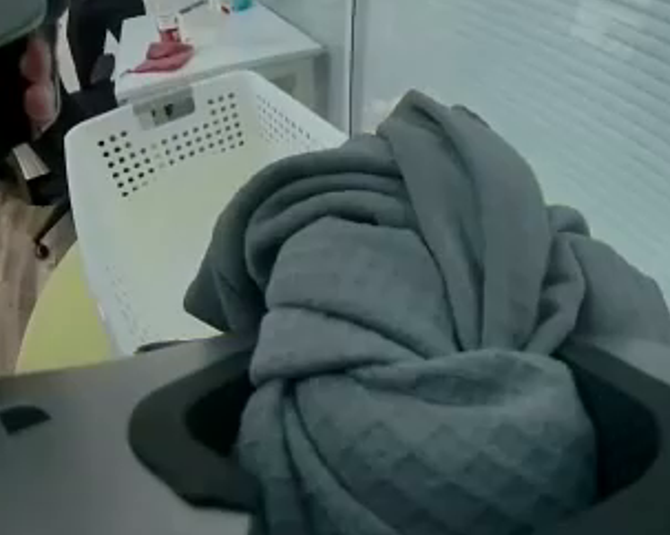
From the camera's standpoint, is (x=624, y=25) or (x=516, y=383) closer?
(x=516, y=383)

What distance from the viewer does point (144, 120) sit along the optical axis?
0.389 meters

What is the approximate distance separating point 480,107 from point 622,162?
269 mm

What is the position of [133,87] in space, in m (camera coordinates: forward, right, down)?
(0.757, -0.550, -0.420)

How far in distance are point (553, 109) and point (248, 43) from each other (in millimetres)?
967

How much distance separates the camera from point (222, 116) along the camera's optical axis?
0.445 m

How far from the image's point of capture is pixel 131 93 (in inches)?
29.98

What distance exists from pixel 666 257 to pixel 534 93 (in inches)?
12.39

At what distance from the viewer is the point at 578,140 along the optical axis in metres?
0.368

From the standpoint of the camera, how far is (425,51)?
1.811ft

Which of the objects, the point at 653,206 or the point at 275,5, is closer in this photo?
the point at 653,206

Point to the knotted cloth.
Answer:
(416, 321)

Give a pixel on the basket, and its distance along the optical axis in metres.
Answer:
(186, 144), 0.445 metres

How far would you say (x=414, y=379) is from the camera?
74 millimetres

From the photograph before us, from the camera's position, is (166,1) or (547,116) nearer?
(547,116)

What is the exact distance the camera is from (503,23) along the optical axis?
0.368m

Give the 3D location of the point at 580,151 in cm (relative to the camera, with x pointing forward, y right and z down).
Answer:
(37.5, 34.9, -14.8)

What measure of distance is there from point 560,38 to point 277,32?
1.002 m

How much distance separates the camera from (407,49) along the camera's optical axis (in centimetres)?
59.6
